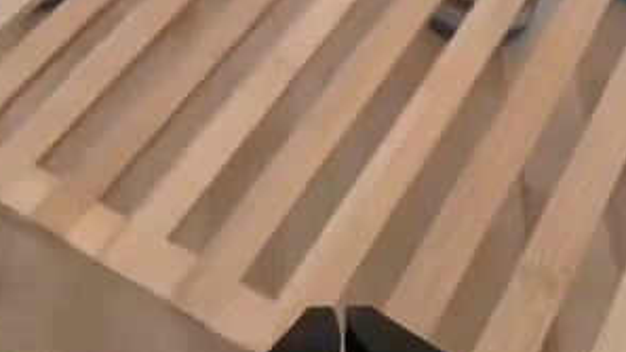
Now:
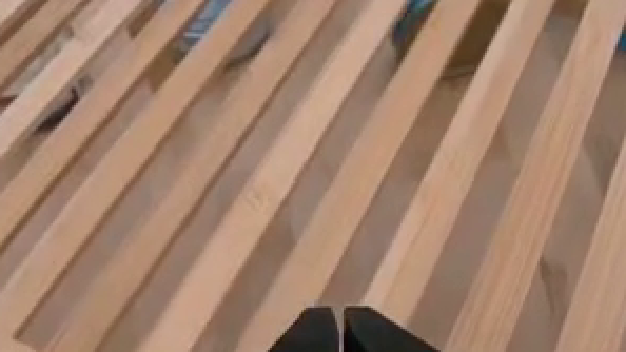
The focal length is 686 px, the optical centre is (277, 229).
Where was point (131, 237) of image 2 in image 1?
[153, 88]
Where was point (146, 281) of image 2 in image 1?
[164, 128]
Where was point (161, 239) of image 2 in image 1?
[181, 92]
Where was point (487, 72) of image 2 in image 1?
out of view
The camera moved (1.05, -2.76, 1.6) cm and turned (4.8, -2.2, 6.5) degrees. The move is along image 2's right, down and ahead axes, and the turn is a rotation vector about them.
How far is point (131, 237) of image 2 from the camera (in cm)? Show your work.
Same point in image 1: (153, 88)
Lens distortion: small
Corrected for the turn = (153, 88) rotated by (-4.8, 2.2, -6.5) degrees = (170, 161)
Shift in y = 161 − 237 = -76 px
Pixels from centre = 161 − 229 = -68 px
Depth = (focal length × move down − pixels from centre × move ahead) / shift = (686 × (-2.76) − (-68) × 1.6) / (-76) = (-1893.36 − (-108.8)) / (-76) = -1784.56 / (-76) = 23.5 cm
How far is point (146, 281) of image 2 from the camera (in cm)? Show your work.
Same point in image 1: (164, 128)
Lens distortion: small
Corrected for the turn = (164, 128) rotated by (-4.8, 2.2, -6.5) degrees = (184, 198)
Shift in y = 198 − 281 = -83 px
Pixels from centre = 198 − 229 = -31 px
Depth = (focal length × move down − pixels from centre × move ahead) / shift = (686 × (-2.76) − (-31) × 1.6) / (-83) = (-1893.36 − (-49.6)) / (-83) = -1843.76 / (-83) = 22.2 cm
